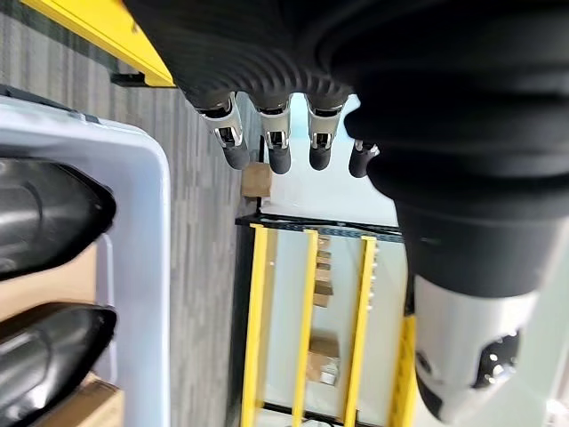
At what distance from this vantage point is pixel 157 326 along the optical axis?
0.38m

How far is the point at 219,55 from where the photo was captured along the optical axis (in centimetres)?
7.2

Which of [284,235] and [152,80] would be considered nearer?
[152,80]

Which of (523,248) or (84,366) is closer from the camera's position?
(523,248)

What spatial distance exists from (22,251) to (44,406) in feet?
0.57

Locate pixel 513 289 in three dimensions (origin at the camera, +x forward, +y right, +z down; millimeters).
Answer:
(53, 42, 11)

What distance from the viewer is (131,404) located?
392 millimetres

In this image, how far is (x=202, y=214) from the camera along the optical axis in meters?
1.15

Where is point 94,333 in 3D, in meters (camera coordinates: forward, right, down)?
(0.336, -0.236, 0.124)

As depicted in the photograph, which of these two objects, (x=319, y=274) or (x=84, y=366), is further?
(x=319, y=274)

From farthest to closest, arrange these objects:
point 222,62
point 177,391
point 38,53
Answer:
point 177,391 → point 38,53 → point 222,62

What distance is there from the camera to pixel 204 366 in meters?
1.27

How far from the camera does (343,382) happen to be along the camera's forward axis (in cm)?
168.7

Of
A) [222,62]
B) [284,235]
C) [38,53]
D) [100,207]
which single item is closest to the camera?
[222,62]

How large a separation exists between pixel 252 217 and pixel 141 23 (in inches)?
59.36

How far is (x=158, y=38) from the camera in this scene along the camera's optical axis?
0.07 m

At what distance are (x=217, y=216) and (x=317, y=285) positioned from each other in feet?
2.34

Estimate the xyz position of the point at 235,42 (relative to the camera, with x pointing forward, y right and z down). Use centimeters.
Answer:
(6.6, -1.3, -4.4)

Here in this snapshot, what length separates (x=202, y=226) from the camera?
115.3cm

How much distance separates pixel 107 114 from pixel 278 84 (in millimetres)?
815

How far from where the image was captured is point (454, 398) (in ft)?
0.22

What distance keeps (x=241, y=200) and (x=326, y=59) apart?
147.1 centimetres

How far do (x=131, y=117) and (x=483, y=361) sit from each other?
0.94 metres
